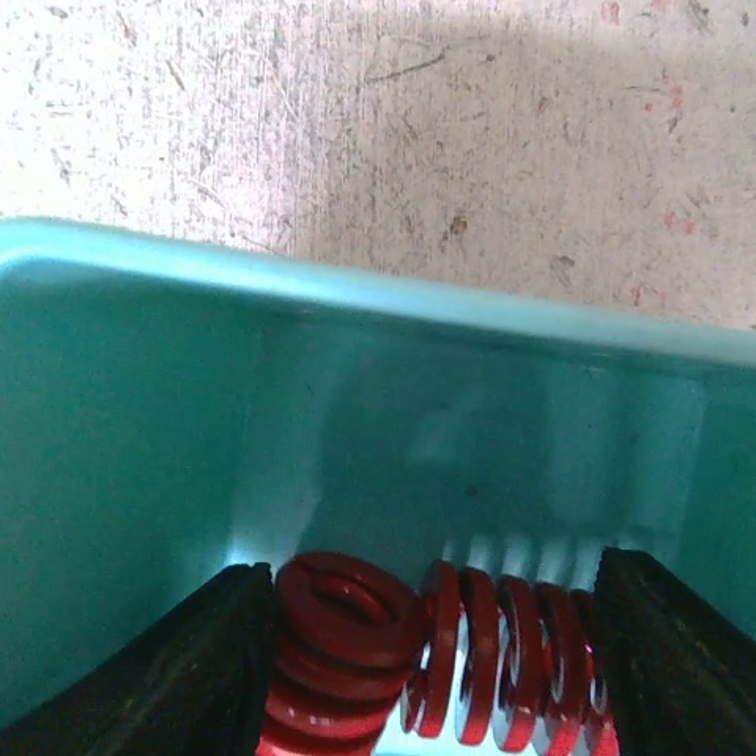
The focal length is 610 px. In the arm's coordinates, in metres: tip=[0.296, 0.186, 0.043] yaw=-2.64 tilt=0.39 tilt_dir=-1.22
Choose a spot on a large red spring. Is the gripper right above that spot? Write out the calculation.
Large red spring: at (366, 646)
Spot straight below the gripper: (418, 525)
Gap right in the image ≈ -0.009 m
Gap up in the image ≈ -0.010 m
Image right, in the arm's axes = (cos(yaw), sin(yaw)) = (cos(-2.64), sin(-2.64)) = (-0.877, -0.481)
Image up, in the arm's axes = (-sin(yaw), cos(yaw)) = (0.481, -0.877)
Move = gap right · image right + gap up · image up = -0.009 · (-0.877, -0.481) + (-0.010) · (0.481, -0.877) = (0.003, 0.013) m
New position = tip + move = (0.296, 0.186) + (0.003, 0.013) = (0.299, 0.199) m
Length of the move = √(0.003² + 0.013²) = 0.013 m
Lined up (within 0.02 m)? 0.013 < 0.02, so yes
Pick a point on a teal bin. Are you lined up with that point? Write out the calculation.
Teal bin: at (166, 410)
Spot straight below the gripper: (418, 525)
Gap right in the image ≈ -0.036 m
Gap up in the image ≈ 0.029 m
Image right, in the arm's axes = (cos(yaw), sin(yaw)) = (cos(-2.64), sin(-2.64)) = (-0.877, -0.481)
Image up, in the arm's axes = (-sin(yaw), cos(yaw)) = (0.481, -0.877)
Move = gap right · image right + gap up · image up = -0.036 · (-0.877, -0.481) + 0.029 · (0.481, -0.877) = (0.046, -0.008) m
New position = tip + move = (0.296, 0.186) + (0.046, -0.008) = (0.342, 0.178) m
Length of the move = √(0.046² + (-0.008)²) = 0.047 m
Lined up (within 0.02 m)? 0.047 ≥ 0.02, so no
